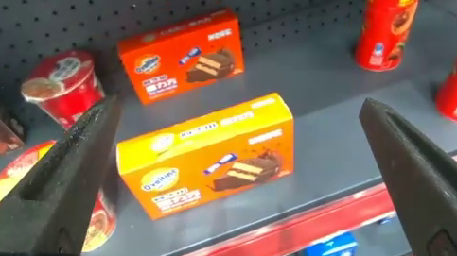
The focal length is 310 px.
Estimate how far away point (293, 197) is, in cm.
35.3
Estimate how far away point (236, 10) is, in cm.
48.2
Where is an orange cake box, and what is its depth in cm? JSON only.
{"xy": [189, 163], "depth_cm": 30.3}
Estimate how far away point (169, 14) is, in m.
0.455
